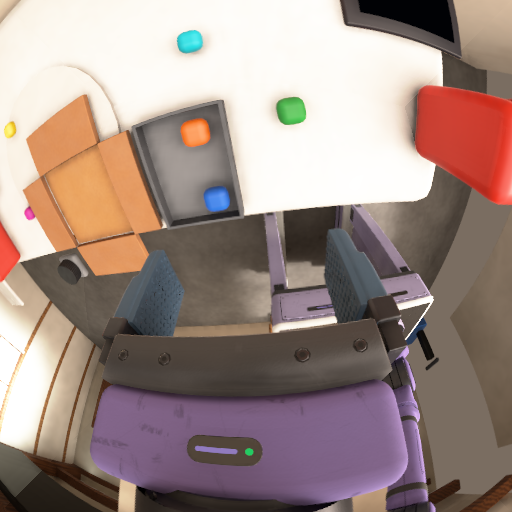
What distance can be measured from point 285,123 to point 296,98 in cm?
3.9

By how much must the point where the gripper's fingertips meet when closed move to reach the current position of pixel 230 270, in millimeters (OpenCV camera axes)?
(-201, 113, 1639)

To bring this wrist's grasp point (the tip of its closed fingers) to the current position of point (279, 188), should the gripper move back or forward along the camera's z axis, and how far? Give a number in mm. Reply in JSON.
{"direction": "forward", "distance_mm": 212}

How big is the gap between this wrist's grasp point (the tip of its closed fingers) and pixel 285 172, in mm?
242

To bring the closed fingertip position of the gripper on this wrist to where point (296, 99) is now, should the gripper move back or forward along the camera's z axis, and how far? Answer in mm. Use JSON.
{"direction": "forward", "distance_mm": 101}

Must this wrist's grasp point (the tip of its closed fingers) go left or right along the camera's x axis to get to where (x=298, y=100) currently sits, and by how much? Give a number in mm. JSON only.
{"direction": "right", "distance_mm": 60}

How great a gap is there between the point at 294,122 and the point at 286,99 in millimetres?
34

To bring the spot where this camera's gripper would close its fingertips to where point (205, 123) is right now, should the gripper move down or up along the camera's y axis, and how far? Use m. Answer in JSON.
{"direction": "up", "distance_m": 0.183}

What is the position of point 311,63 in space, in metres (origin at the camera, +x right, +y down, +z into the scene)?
(0.076, -0.264, 0.213)

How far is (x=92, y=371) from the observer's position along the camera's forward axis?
8.745ft

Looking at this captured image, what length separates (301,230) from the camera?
1.529m

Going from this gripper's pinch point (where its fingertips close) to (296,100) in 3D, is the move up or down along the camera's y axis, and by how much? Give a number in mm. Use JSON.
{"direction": "up", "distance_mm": 206}

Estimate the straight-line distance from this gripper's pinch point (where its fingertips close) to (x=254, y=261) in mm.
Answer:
1580

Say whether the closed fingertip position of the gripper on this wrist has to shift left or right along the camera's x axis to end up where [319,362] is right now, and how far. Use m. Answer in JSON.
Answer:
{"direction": "right", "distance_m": 0.023}

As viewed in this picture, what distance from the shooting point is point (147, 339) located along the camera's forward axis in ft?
0.222

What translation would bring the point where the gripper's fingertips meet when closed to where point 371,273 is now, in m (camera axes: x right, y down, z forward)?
(0.055, 0.003, -0.046)

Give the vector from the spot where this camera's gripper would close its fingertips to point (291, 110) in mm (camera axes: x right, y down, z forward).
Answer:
(51, -193, 108)

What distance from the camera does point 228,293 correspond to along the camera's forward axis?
1956mm

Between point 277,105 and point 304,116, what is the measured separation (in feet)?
0.127

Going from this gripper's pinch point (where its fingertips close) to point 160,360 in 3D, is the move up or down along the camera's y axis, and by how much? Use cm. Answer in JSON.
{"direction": "down", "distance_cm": 2.9}
